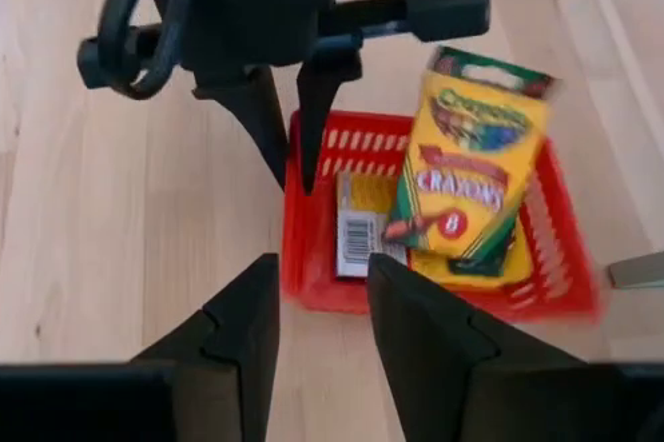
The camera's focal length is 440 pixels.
the crayon box at (466, 174) from gripper fingertips: 14.3 cm.
